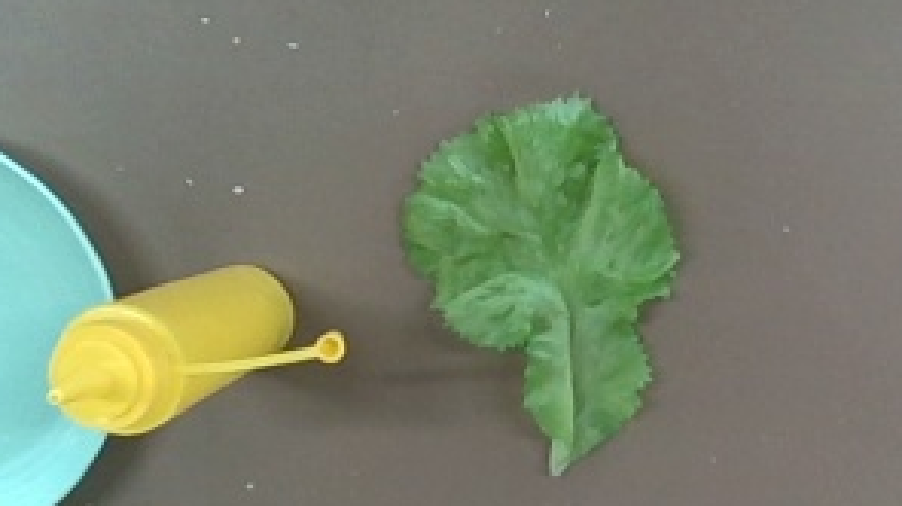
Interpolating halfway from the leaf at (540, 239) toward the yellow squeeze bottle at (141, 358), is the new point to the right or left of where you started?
Left.
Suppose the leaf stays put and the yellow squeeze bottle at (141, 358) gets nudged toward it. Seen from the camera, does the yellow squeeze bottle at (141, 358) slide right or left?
Right.
